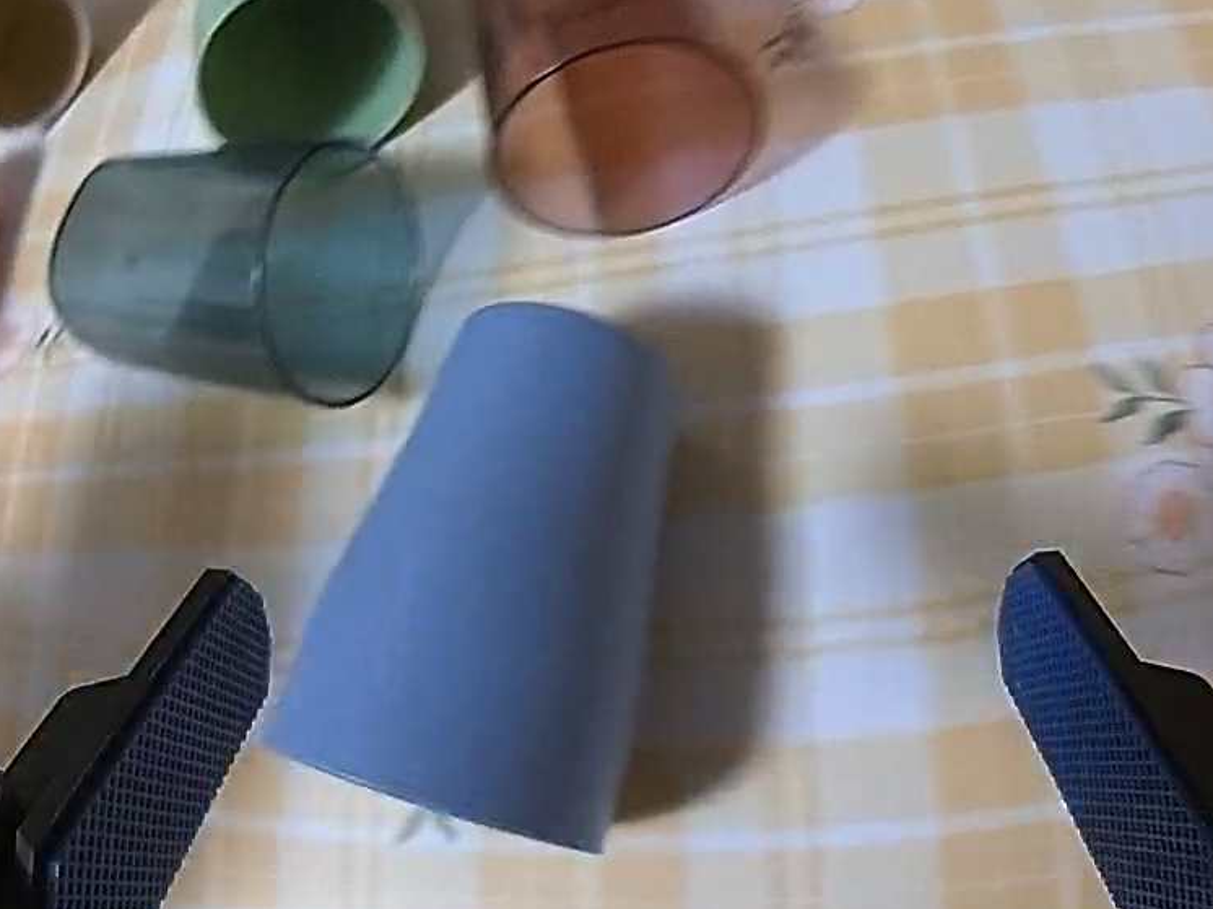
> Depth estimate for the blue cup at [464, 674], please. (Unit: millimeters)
168
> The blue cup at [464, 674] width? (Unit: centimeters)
6.0
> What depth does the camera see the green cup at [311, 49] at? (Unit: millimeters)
334
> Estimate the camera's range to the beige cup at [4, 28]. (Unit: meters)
0.367
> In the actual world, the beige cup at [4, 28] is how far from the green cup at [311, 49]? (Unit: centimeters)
16.7
